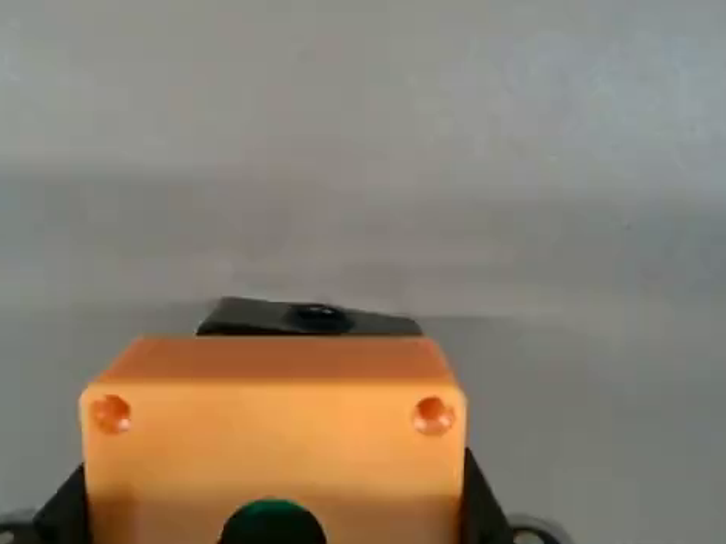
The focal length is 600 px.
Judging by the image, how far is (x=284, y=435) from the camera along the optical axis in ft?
0.379

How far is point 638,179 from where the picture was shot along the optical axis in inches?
7.92

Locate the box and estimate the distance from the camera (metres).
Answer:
(275, 506), 0.118 metres

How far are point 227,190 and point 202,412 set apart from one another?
0.317 feet

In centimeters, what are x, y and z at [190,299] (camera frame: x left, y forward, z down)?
(5.8, 19.9, 0.9)

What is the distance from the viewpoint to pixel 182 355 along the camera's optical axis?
131 mm

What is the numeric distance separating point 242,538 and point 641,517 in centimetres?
16.7

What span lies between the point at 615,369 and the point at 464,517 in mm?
119

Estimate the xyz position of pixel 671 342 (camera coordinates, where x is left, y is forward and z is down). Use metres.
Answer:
(-0.105, 0.213, 0.024)

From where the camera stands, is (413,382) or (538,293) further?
(538,293)

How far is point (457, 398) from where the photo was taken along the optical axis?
0.117 meters

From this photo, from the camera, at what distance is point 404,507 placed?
4.70 inches

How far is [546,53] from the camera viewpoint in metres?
0.192

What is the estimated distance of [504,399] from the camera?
21.2 centimetres

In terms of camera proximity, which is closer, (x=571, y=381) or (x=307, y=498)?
(x=307, y=498)

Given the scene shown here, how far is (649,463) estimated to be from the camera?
0.220 m

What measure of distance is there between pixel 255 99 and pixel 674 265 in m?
0.150
